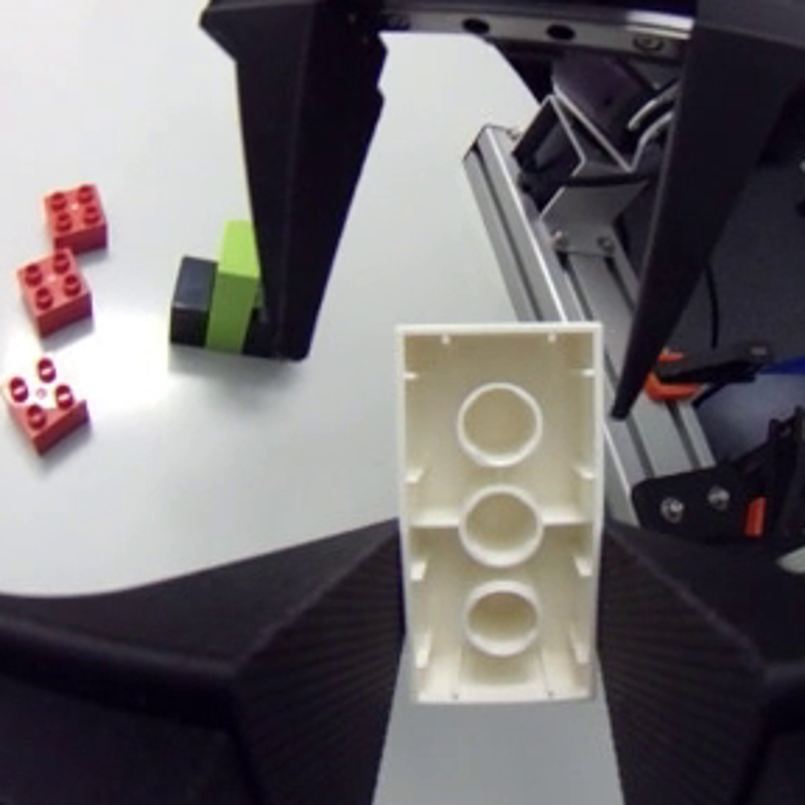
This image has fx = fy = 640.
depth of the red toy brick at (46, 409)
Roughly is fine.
Close to 22 cm.
